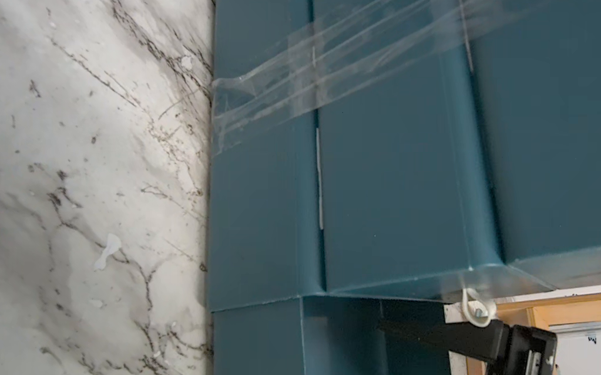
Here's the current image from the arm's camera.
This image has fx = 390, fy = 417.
> Which one is less deep in the scene, the spot at x=511, y=4 or the spot at x=346, y=37?
the spot at x=511, y=4
> Between the spot at x=524, y=85 and the spot at x=511, y=4, what's the distance? Report lengths in centimetres.
3.1 cm
> Checking: how far is the spot at x=524, y=85 from my camera right now? Report lengths in centimetres.
12.9 cm
> Compare the spot at x=502, y=277 with the spot at x=65, y=114: which one is closer to the camera?
the spot at x=502, y=277
> Estimate the true distance between the spot at x=65, y=114 and the spot at x=502, y=277. Report lengths in centimetres.
19.3 cm
> How far off is the spot at x=582, y=270 from the spot at x=346, y=37? Report lengths in centimetres.
13.8 cm
> Next: the spot at x=89, y=56 or the spot at x=582, y=270, which is closer to the camera?
the spot at x=582, y=270
